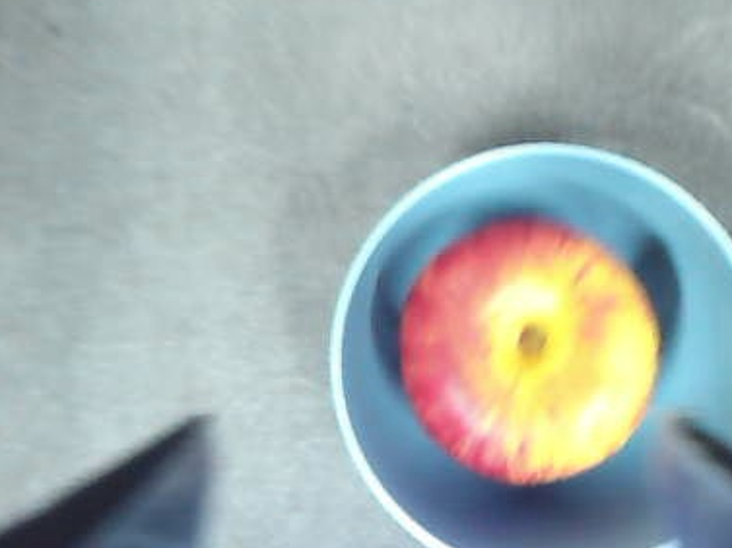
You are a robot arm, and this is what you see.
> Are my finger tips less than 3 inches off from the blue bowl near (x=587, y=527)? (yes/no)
No.
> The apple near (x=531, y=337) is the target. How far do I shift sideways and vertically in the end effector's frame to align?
Right 0.9 inches, then down 1.2 inches.
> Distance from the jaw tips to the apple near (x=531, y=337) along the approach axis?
~3.8 inches.
